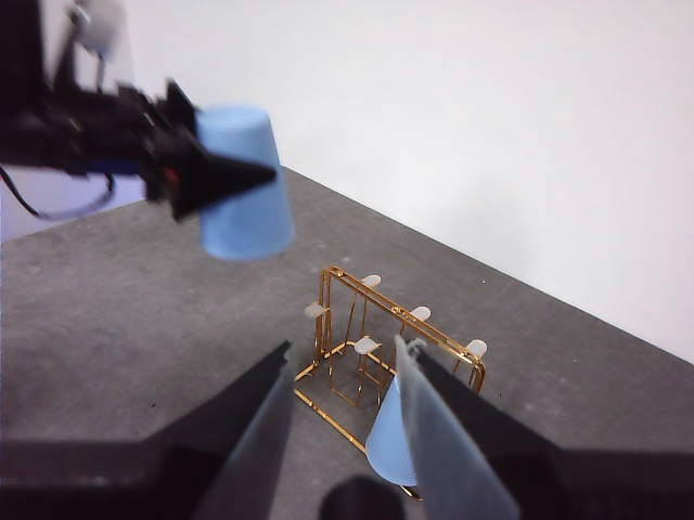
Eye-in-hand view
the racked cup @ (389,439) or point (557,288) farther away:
Point (557,288)
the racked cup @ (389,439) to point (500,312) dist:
397 mm
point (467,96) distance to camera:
826 mm
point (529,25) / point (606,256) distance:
377 mm
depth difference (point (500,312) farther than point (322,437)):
230 mm
